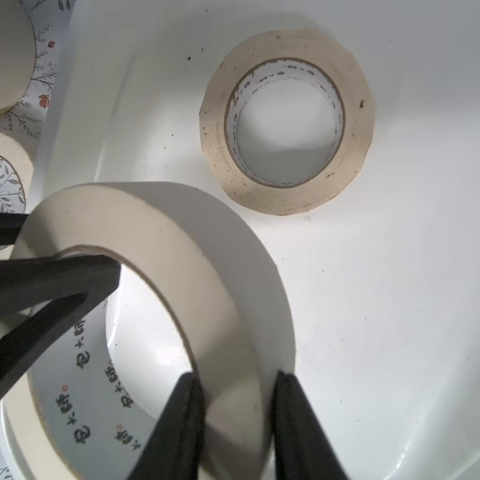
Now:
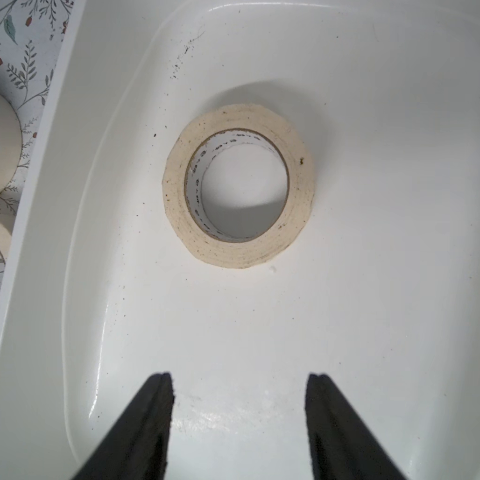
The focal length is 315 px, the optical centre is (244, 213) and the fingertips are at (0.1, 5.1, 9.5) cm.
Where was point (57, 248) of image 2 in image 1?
[82, 175]
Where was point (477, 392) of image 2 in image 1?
out of view
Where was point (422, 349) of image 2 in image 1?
[452, 314]
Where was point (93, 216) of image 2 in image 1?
[119, 144]
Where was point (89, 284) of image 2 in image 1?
[112, 217]
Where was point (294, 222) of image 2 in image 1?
[344, 172]
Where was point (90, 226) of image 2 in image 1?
[116, 155]
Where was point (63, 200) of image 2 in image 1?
[90, 121]
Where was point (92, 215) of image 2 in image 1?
[118, 142]
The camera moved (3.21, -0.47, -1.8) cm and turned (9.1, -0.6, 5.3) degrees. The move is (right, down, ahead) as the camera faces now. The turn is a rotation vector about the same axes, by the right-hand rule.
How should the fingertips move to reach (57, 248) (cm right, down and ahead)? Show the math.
Match in image 1: (82, 175)
Lens distortion: small
With the camera's turn undone = (82, 175) rotated by (-9.1, 0.6, -5.3) degrees = (86, 240)
Parallax in x = 86 - 57 = 29 px
Pixels from centre = 86 - 244 = -158 px
Depth = (focal length * move right - pixels from centre * move ahead) / parallax = (315 * 3.21 - (-158) * (-1.8)) / 29 = (1011.15 - 284.4) / 29 = 726.75 / 29 = 25.1 cm
Right of the camera ≈ -15.0 cm
Down from the camera ≈ 2.6 cm
From the fingertips = (right, down, depth) - fingertips = (-15.0, 2.6, 25.1) - (0.1, 5.1, 9.5) = (-15.1, -2.5, 15.6) cm
Between the fingers? no
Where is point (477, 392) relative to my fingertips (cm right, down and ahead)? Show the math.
Match in image 1: out of view, so can't triangulate
Depth by eye ≈ 22.0 cm
Right of the camera ≈ 16.4 cm
Down from the camera ≈ 11.7 cm
From the fingertips = (right, down, depth) - fingertips = (16.4, 11.7, 22.0) - (0.1, 5.1, 9.5) = (16.3, 6.6, 12.5) cm
Between the fingers? no
